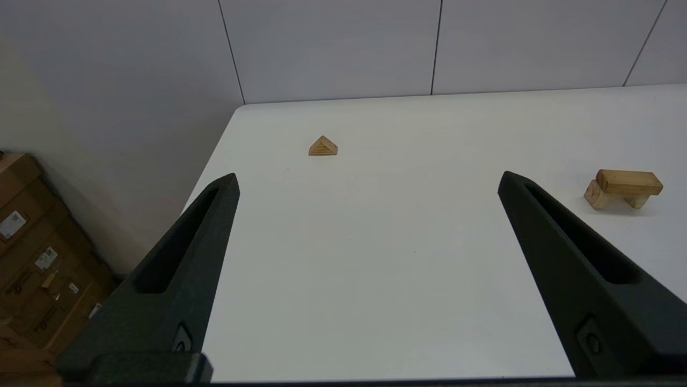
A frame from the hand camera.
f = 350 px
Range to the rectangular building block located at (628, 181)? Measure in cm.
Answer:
42.2cm
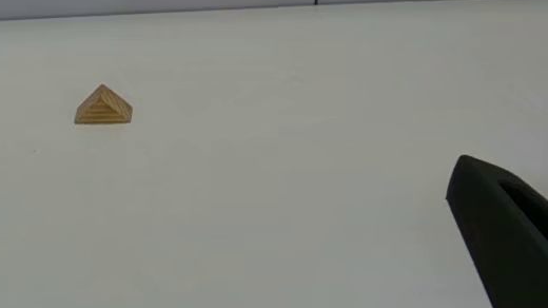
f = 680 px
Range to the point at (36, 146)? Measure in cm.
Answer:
53.2cm
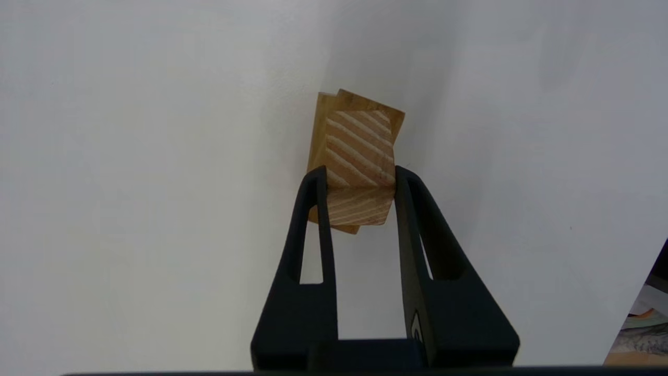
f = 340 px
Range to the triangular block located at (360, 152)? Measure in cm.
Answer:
12.6cm
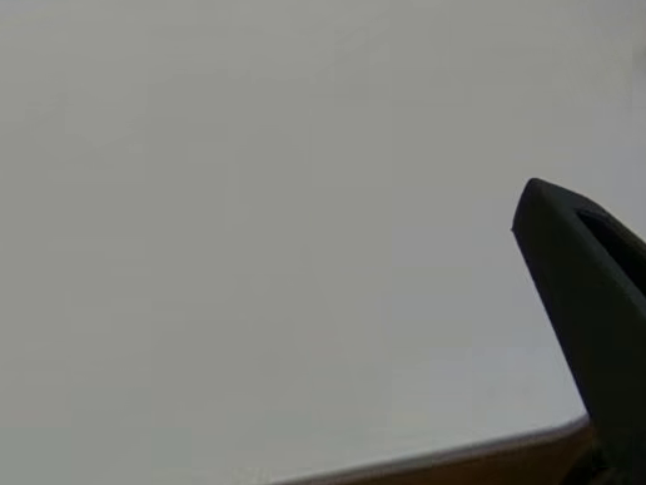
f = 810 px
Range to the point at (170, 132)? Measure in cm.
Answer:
62.7cm
